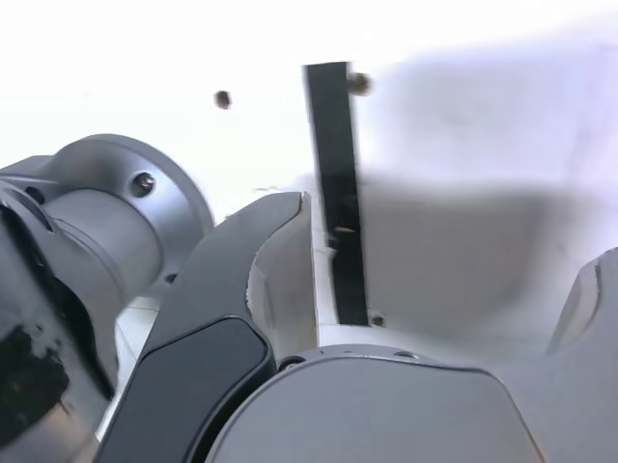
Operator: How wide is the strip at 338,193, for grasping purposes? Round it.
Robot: 2 cm.
